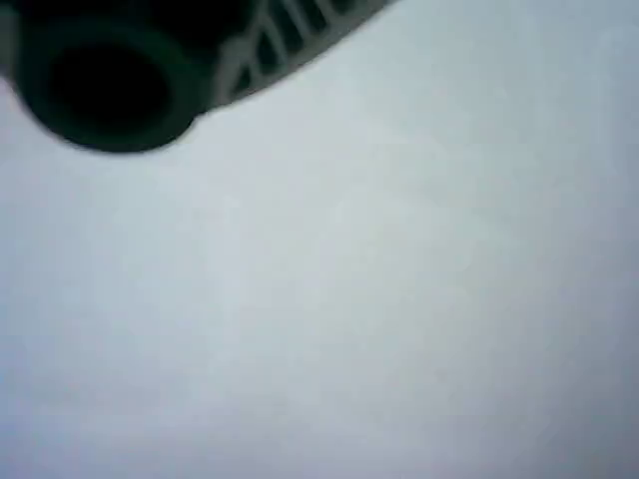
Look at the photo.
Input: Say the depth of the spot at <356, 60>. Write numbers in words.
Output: Twenty centimetres.
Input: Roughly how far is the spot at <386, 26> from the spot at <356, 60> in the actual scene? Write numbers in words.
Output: Two centimetres.
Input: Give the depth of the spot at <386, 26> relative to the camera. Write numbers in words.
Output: Nineteen centimetres.
